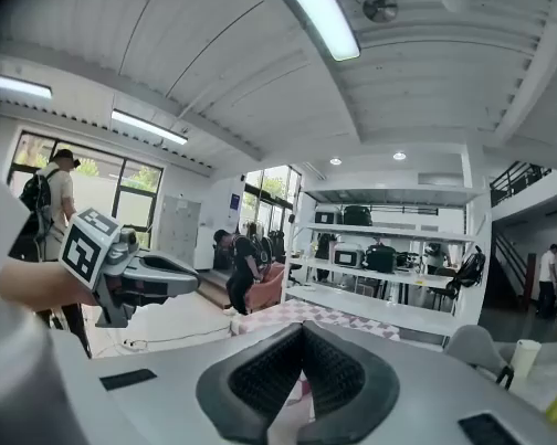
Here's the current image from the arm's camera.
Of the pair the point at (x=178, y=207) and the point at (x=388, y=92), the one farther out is the point at (x=178, y=207).
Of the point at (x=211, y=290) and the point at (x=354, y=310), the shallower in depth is the point at (x=354, y=310).
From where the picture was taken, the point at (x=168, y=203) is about 3.41 m away.
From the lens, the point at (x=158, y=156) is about 3.44 m away.
